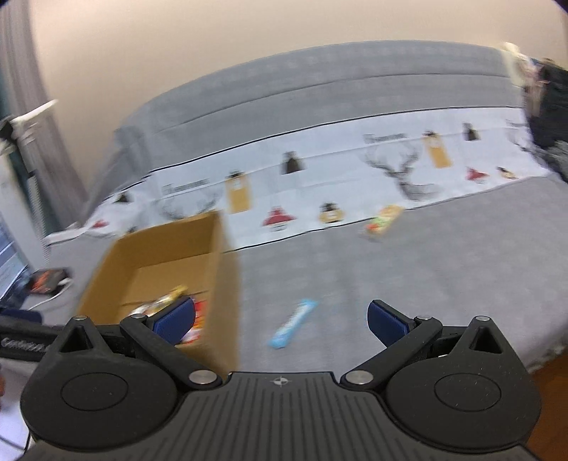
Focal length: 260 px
Query: What's the camera's distance to the soft grey bedspread near (426, 277) (centimeters)? Reply in plain English.
Result: About 43.7 centimeters from the camera.
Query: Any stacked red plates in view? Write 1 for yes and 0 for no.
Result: 0
Query: Find the depth of the blue bar. Measure in centimeters. Reply in plain English.
Result: I'd estimate 43.6 centimeters.
Query: Point (467, 228) vs point (312, 73): is the first one farther from the camera? Write 1 for yes and 0 for no.
Result: 0
Query: Would point (202, 29) be farther from the viewpoint than the green-orange packet? Write 1 for yes and 0 for no.
Result: 1
